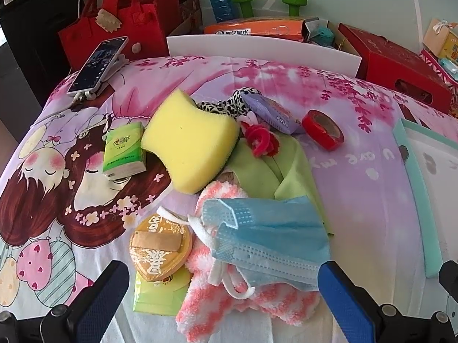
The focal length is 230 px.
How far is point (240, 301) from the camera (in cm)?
15.3
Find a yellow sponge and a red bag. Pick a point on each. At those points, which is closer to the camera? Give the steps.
Yellow sponge: at (193, 141), depth ≈ 18.8 cm
Red bag: at (149, 16), depth ≈ 32.5 cm
Comparison: 18.8 < 32.5
Closer to the camera: yellow sponge
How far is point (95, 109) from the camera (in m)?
0.297
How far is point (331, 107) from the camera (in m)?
0.290
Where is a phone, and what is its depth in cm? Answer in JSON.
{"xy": [90, 77], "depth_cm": 31.7}
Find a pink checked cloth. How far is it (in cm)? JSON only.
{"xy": [205, 306], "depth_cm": 13.6}
